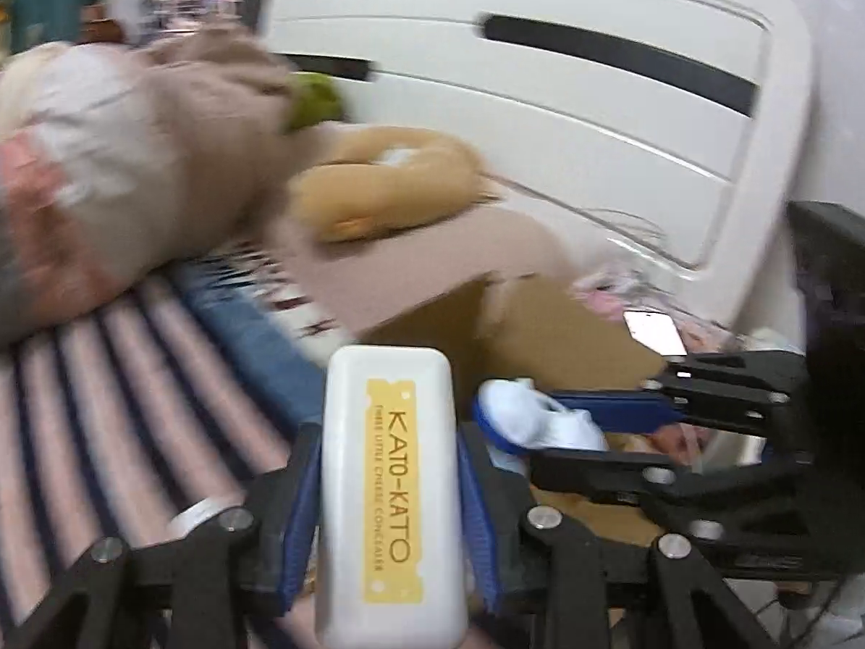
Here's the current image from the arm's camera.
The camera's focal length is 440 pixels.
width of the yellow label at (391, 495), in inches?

0.5 inches

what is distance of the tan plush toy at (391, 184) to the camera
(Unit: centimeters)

58.2 centimeters

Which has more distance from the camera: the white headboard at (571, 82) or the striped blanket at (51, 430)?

The white headboard

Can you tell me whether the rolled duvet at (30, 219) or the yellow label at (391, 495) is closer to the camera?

The yellow label

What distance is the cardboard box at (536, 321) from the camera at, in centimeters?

35.2 centimeters

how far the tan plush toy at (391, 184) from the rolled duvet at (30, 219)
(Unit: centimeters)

49.1 centimeters

